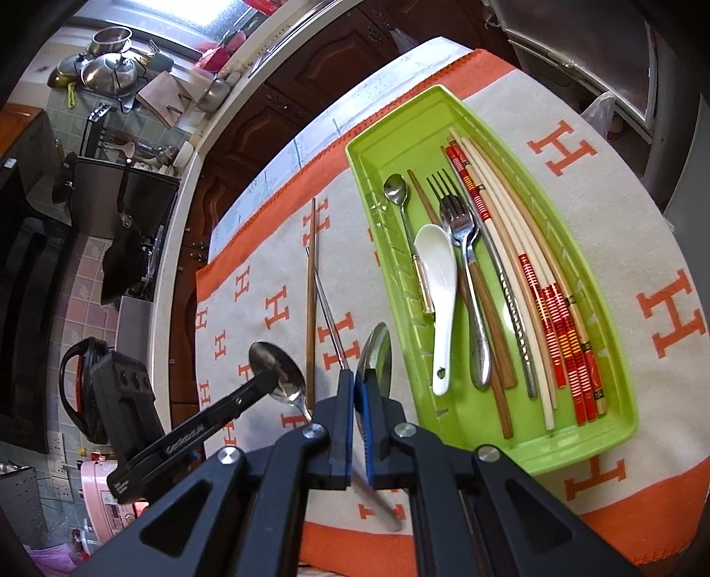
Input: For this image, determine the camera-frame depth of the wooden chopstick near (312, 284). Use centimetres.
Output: approx. 27.4 centimetres
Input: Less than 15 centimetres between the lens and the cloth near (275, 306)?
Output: no
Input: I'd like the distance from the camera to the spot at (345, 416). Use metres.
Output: approx. 0.086 metres
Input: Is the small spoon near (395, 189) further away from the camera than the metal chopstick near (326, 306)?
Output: no
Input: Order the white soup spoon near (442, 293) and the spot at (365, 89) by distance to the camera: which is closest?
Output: the white soup spoon near (442, 293)
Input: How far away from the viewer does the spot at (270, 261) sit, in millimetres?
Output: approx. 346 millimetres
